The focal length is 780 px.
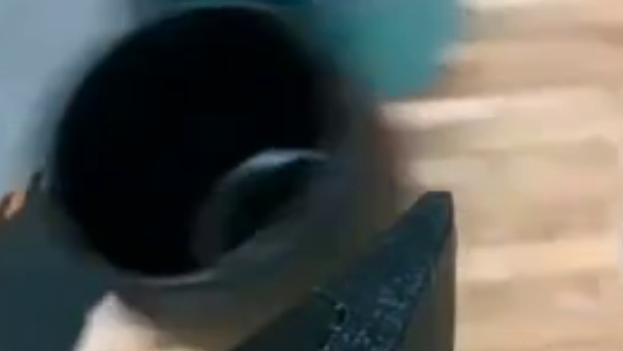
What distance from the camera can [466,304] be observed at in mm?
280

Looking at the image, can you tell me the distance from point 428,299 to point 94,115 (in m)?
0.176

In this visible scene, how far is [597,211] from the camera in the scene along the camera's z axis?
0.911 feet

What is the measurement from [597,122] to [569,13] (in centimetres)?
5.2

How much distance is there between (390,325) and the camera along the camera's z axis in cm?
6.9

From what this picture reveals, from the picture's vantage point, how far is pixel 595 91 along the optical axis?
0.294 metres

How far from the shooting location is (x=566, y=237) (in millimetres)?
278

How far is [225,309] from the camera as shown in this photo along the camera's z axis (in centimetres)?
20.0

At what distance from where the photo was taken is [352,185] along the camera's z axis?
0.707 ft

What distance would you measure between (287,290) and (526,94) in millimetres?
145

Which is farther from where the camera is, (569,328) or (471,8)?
(471,8)

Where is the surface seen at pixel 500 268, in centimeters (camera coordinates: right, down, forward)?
(6.9, 3.4, 28.1)

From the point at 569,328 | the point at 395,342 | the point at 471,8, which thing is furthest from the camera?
the point at 471,8

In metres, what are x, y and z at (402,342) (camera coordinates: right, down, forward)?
(0.008, 0.014, 0.066)

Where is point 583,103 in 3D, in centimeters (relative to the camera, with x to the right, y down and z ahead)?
(10.8, -2.8, 29.3)

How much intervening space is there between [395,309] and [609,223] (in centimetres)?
22.8

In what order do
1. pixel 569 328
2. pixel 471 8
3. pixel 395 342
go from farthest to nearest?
pixel 471 8, pixel 569 328, pixel 395 342

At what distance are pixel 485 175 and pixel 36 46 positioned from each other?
1341mm

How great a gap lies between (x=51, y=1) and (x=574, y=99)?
4.572 feet

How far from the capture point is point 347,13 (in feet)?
0.775

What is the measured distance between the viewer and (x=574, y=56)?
0.989ft
